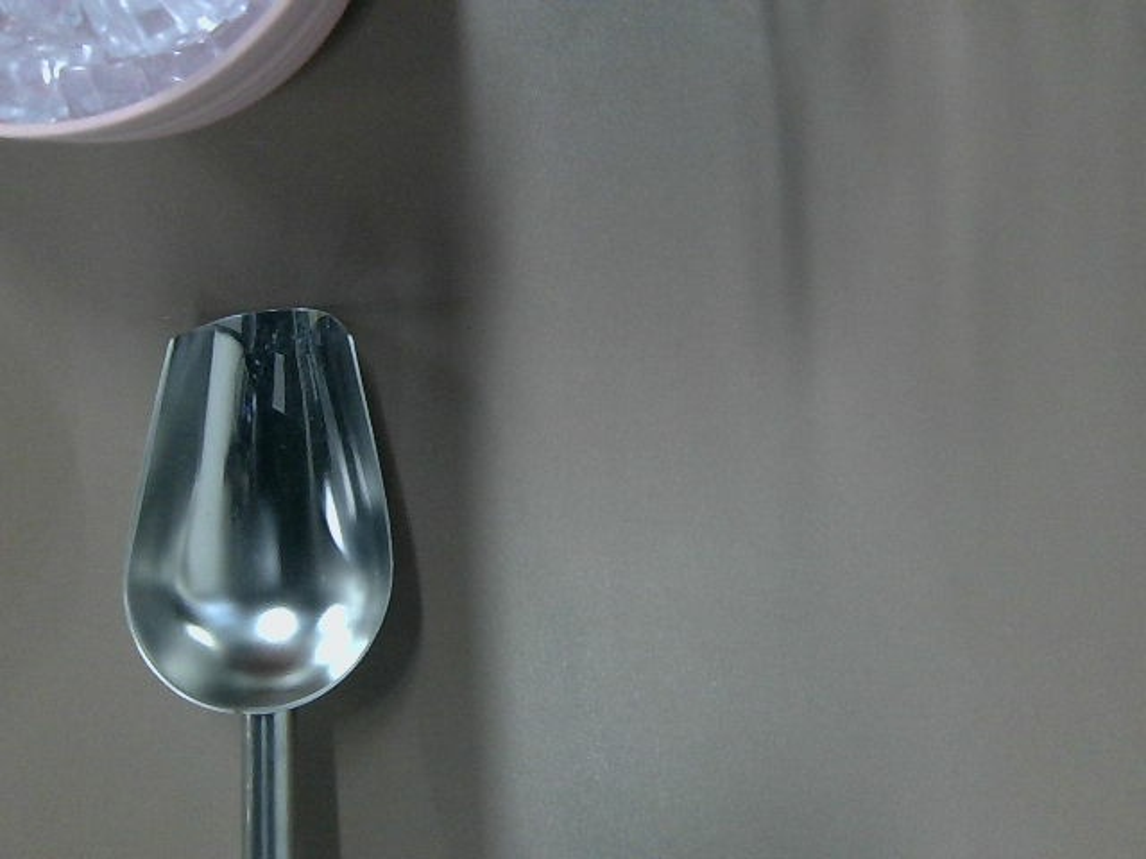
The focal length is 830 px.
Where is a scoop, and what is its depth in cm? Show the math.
Position in the image: (260, 564)
Edges: (130, 558), (387, 602)
Size in the image = √((387 − 130)² + (602 − 558)²) = 261 px
Actual size ≈ 9.5 cm
Depth = focal length × actual size ÷ size in the image = 830 × 9.5 ÷ 261 = 30.2 cm
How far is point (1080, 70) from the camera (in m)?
0.31
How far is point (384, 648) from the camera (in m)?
0.34
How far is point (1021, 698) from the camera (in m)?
0.33
